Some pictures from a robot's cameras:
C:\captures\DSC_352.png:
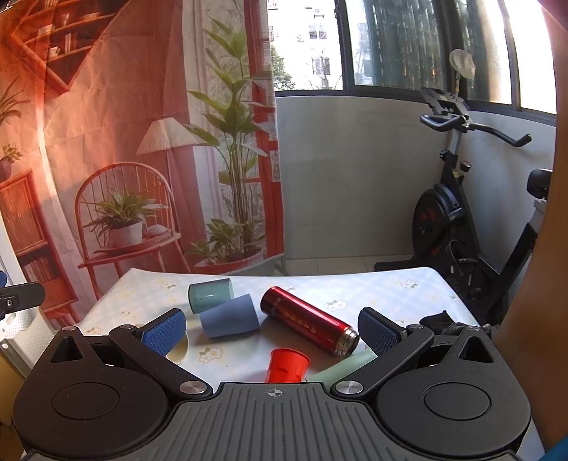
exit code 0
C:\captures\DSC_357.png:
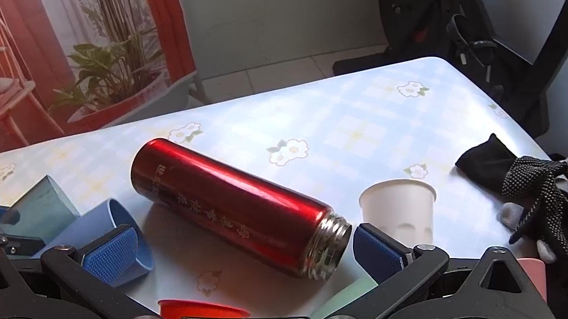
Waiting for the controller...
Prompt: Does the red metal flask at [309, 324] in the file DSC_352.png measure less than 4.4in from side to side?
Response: Yes.

